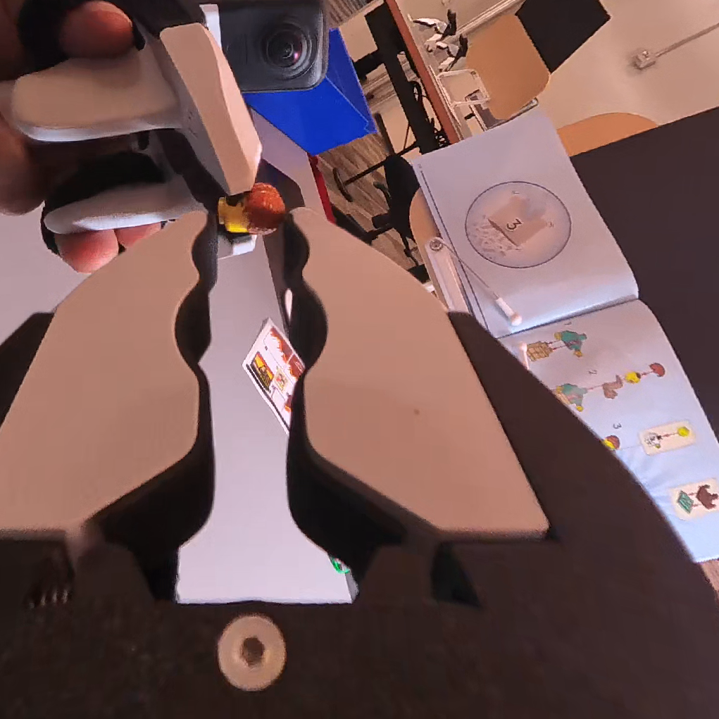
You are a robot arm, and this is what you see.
pixel [380, 387] depth (cm):
8.5
pixel [619, 359] range from camera (cm):
50.2
nearer item, pixel [589, 415] vs pixel [389, 546]:
pixel [389, 546]
pixel [502, 543] depth (cm):
7.1
pixel [436, 510] to pixel [619, 359] straight line (cm):
47.0
sensor-to-pixel [460, 536] distance (cm):
7.0
